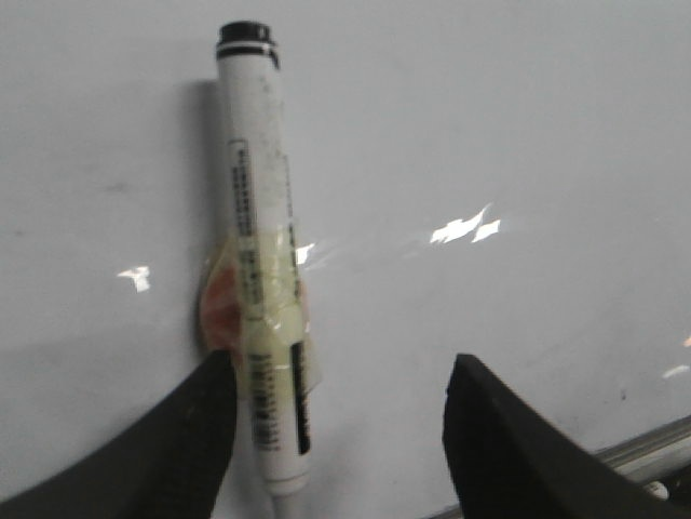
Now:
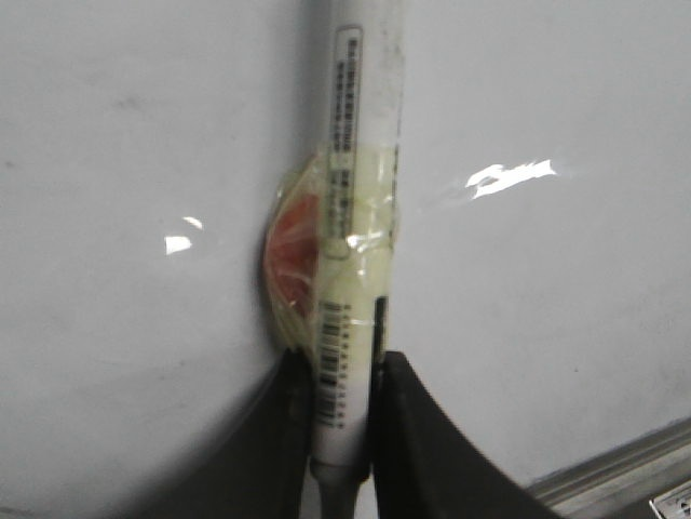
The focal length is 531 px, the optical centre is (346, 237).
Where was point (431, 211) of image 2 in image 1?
[343, 271]
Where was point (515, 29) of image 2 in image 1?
[415, 131]
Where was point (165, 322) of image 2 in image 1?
[116, 356]
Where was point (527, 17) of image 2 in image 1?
[425, 122]
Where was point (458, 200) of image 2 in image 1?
[366, 263]
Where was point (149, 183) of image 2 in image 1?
[111, 243]
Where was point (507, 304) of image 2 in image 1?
[406, 349]
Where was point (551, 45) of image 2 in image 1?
[444, 144]
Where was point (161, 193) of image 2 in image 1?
[120, 251]
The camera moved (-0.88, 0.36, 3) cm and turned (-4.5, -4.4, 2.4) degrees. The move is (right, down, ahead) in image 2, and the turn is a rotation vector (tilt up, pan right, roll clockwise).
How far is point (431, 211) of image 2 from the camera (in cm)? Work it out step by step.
In image 1: (343, 271)
Lens distortion: small
With the camera's turn undone = (343, 271) rotated by (4.5, 4.4, -2.4) degrees = (384, 229)
Shift in x = 384 - 431 = -47 px
Pixels from centre = 384 - 346 = 38 px
Depth = (focal length · move right - pixels from centre · move ahead) / shift = (531 · (-0.88) - 38 · 3) / (-47) = (-467.28 - 114) / (-47) = -581.28 / (-47) = 12.4 cm
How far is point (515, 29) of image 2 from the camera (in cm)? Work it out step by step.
In image 1: (415, 131)
Lens distortion: small
With the camera's turn undone = (415, 131) rotated by (4.5, 4.4, -2.4) degrees = (453, 81)
Shift in x = 453 - 515 = -62 px
Pixels from centre = 453 - 346 = 107 px
Depth = (focal length · move right - pixels from centre · move ahead) / shift = (531 · (-0.88) - 107 · 3) / (-62) = (-467.28 - 321) / (-62) = -788.28 / (-62) = 12.7 cm
